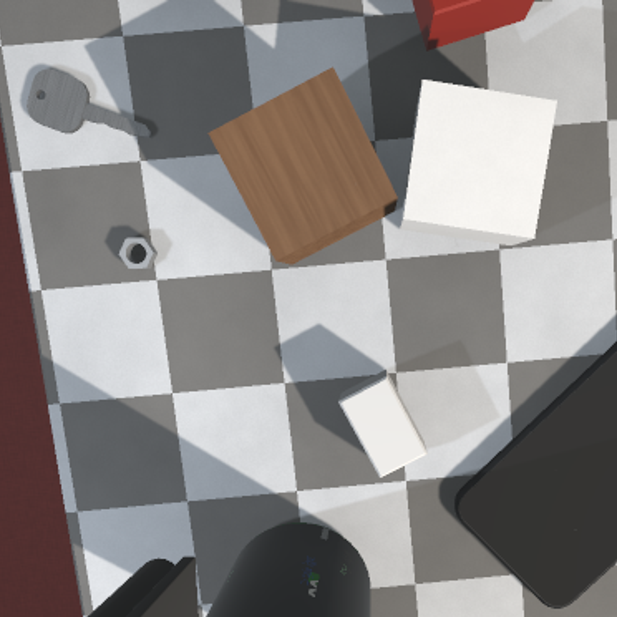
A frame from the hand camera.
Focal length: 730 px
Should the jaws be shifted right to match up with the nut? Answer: nope
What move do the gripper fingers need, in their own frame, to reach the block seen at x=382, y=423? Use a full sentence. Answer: For the jaws to reach the block seen at x=382, y=423, they need to travel 0.6in to the left, 0.1in up and 7.1in forward.
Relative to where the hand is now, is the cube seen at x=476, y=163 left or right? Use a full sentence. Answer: In the photo, the cube seen at x=476, y=163 is found to the right of the gripper.
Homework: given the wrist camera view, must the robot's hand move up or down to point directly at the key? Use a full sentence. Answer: To face the key head-on, the arm should shift in its camera frame up.
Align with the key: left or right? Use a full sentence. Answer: To center on the key, the arm must translate left.
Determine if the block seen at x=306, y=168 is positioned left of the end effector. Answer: yep
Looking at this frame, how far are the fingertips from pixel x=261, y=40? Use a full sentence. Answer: The Euclidean distance from the gripper fingertips to pixel x=261, y=40 is 10.5in.
